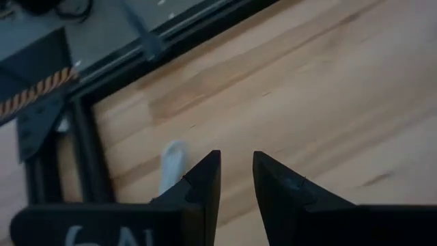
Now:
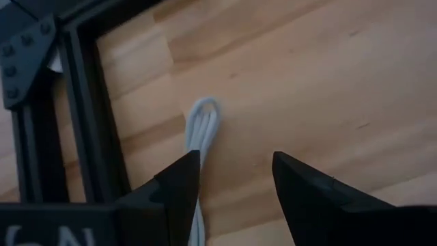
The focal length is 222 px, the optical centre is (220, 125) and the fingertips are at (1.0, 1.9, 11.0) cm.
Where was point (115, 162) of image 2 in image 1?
[109, 195]
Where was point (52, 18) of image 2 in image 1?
[60, 94]
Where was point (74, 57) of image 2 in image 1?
[77, 119]
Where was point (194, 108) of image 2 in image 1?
[167, 148]
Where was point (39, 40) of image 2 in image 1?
[49, 110]
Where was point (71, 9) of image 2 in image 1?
[76, 86]
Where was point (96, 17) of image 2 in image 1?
[96, 89]
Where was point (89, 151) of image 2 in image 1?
[88, 188]
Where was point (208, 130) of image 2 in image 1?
[176, 165]
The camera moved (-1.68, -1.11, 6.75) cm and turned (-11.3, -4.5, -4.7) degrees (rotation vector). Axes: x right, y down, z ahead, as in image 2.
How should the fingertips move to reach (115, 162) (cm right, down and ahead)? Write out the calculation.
Match in image 1: (109, 195)
Lens distortion: small
With the camera's turn undone = (109, 195) rotated by (11.3, 4.5, 4.7) degrees = (130, 140)
Shift in y = 140 - 162 = -22 px
Pixels from centre = 140 - 125 = 15 px
Depth = (focal length * move down - pixels from centre * move ahead) / shift = (222 * (-1.11) - 15 * 6.75) / (-22) = (-246.42 - 101.25) / (-22) = -347.67 / (-22) = 15.8 cm
Right of the camera = (x - centre x) * depth / focal length = (115 - 220) * 15.8 / 222 = -7.5 cm
Down from the camera = (y - centre y) * depth / focal length = (162 - 125) * 15.8 / 222 = 2.6 cm
Offset = (right, down, depth) - fingertips = (-7.5, 2.6, 15.8) - (1.0, 1.9, 11.0) = (-8.5, 0.7, 4.8) cm
Between the fingers? no
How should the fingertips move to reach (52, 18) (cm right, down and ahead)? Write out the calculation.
Match in image 1: (60, 94)
Lens distortion: small
With the camera's turn undone = (60, 94) rotated by (11.3, 4.5, 4.7) degrees = (82, 38)
Shift in x = 82 - 52 = 30 px
Pixels from centre = 82 - 220 = -138 px
Depth = (focal length * move right - pixels from centre * move ahead) / shift = (222 * (-1.68) - (-138) * 6.75) / 30 = (-372.96 - (-931.5)) / 30 = 558.54 / 30 = 18.6 cm
Right of the camera = (x - centre x) * depth / focal length = (52 - 220) * 18.6 / 222 = -14.1 cm
Down from the camera = (y - centre y) * depth / focal length = (18 - 125) * 18.6 / 222 = -9.0 cm
Offset = (right, down, depth) - fingertips = (-14.1, -9.0, 18.6) - (1.0, 1.9, 11.0) = (-15.1, -10.9, 7.6) cm
Between the fingers? no
